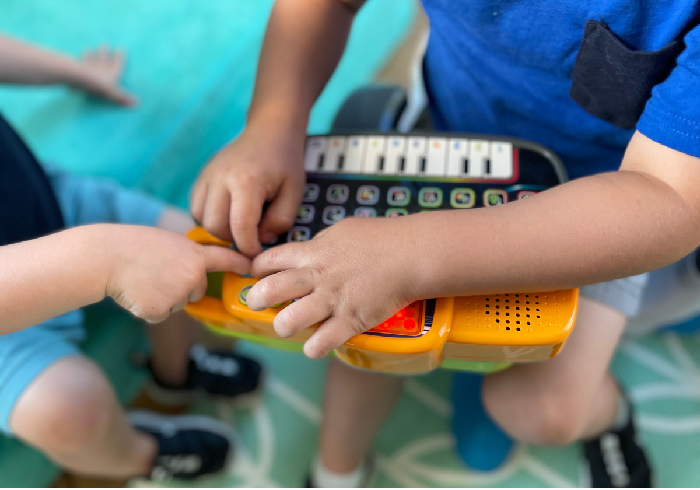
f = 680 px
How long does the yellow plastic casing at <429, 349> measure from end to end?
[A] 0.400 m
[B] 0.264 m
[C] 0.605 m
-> B
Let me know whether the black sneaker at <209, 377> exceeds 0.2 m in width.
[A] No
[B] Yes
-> A
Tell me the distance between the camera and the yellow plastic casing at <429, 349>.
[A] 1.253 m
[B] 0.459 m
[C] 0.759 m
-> B
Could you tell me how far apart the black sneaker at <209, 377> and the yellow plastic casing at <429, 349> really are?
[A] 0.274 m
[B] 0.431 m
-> B
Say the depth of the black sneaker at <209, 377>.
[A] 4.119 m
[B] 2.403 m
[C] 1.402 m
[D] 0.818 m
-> D
